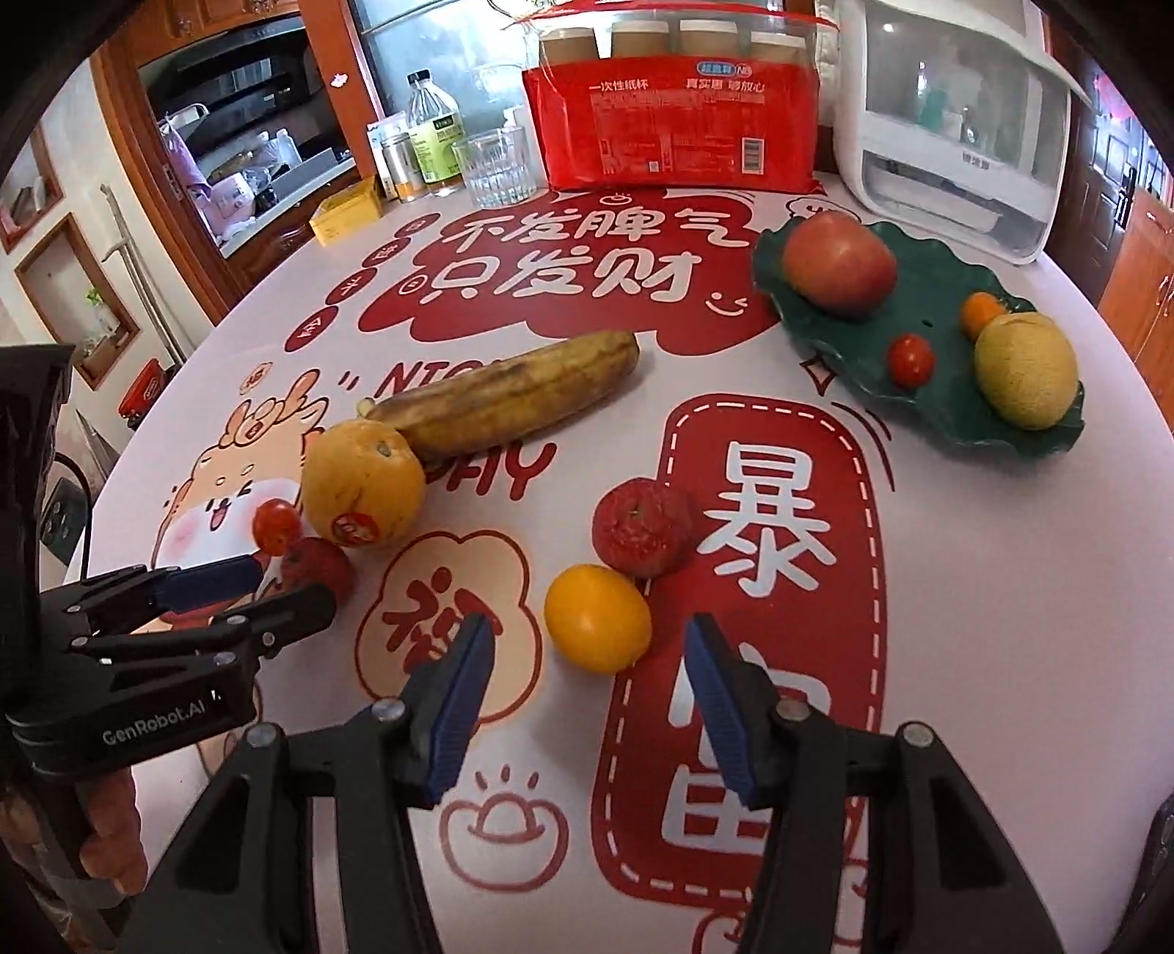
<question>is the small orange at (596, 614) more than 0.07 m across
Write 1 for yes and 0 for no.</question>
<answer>0</answer>
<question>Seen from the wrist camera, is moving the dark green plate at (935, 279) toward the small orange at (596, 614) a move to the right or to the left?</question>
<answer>Left.</answer>
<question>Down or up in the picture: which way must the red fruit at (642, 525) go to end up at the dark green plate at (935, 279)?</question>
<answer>Up.</answer>
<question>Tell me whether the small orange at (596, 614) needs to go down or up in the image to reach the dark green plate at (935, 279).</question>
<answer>Up.</answer>
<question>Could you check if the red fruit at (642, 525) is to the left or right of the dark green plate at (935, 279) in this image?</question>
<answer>Left.</answer>
